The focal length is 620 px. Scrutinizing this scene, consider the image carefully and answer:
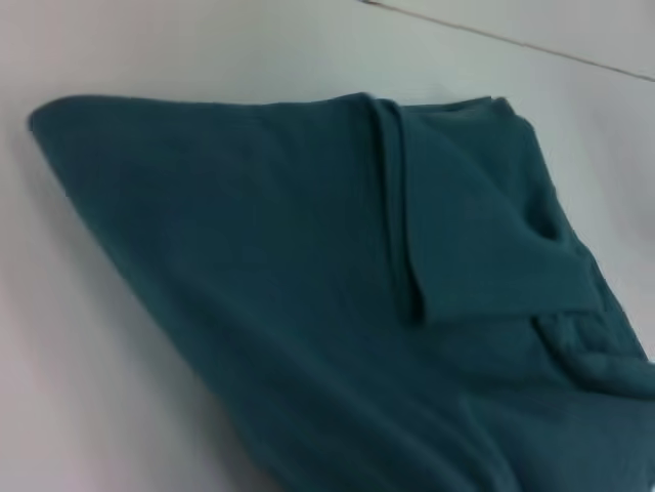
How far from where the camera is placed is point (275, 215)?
259mm

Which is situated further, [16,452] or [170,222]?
[170,222]

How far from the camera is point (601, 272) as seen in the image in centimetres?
39.0

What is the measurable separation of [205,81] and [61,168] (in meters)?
0.079

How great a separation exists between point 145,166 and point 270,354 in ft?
0.270

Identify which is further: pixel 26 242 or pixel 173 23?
pixel 173 23

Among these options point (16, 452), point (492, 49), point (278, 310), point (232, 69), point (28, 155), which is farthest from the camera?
point (492, 49)

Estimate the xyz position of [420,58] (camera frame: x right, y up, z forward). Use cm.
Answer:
(5.8, 11.1, 36.5)

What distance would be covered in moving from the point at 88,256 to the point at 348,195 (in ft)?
0.399

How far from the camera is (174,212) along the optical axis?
9.04 inches

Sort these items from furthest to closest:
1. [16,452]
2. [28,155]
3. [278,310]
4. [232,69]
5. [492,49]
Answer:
[492,49] → [232,69] → [278,310] → [28,155] → [16,452]

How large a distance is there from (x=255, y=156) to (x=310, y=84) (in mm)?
62

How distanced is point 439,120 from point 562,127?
0.464ft

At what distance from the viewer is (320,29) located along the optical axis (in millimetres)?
323

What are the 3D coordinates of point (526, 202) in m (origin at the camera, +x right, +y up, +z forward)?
(0.118, 0.027, 0.360)

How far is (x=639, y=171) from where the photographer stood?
0.483m

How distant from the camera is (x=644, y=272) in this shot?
42.7cm

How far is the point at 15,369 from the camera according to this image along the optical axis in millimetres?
183

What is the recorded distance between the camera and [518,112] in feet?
1.343

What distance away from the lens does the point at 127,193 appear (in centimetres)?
22.2

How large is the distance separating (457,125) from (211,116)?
0.152 metres

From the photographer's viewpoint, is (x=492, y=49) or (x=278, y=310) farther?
(x=492, y=49)

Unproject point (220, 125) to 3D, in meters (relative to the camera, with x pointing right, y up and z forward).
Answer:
(-0.041, 0.051, 0.258)
